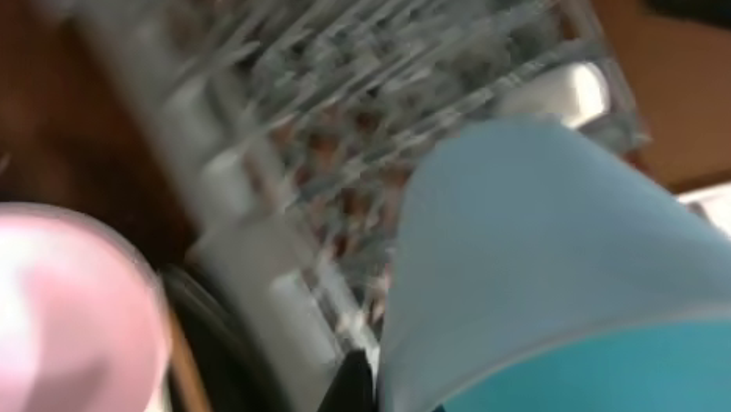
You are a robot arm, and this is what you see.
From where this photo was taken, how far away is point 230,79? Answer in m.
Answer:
0.349 meters
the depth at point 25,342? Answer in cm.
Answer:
24.9 centimeters
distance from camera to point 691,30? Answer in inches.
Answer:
27.6 inches
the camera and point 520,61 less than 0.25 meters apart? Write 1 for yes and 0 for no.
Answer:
0
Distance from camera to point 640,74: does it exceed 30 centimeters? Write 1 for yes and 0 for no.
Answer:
1
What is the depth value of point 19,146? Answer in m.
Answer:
0.274 meters
